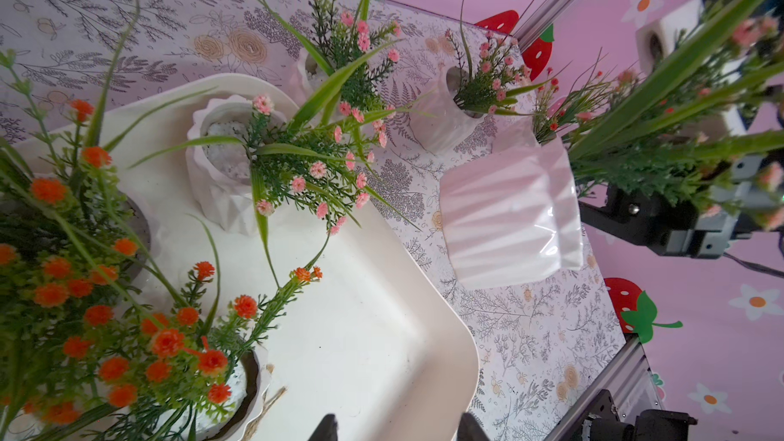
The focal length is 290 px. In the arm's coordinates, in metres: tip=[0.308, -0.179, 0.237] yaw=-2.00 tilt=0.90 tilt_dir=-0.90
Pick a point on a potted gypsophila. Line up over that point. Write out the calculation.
Potted gypsophila: pixel (341, 38)
Spot straight below the gripper: (288, 381)
Offset right in the image ≈ -0.010 m, after correcting for the viewing angle (in raw pixels, the point is right of the landing spot)
Offset up in the image ≈ 0.243 m
Image right, in the arm's axes = (cos(yaw), sin(yaw)) = (cos(-2.00), sin(-2.00)) = (-0.416, -0.909)
Image up, in the arm's axes = (-sin(yaw), cos(yaw)) = (0.909, -0.416)
Move = offset right × image right + offset up × image up = -0.010 × (-0.416, -0.909) + 0.243 × (0.909, -0.416) = (0.225, -0.092) m
Goal = tip + move = (0.308, -0.179) + (0.225, -0.092) = (0.533, -0.271) m
Distance to move = √(0.225² + (-0.092)²) = 0.243 m
Lined up before the move (within 0.02 m)? 0.243 ≥ 0.02, so no
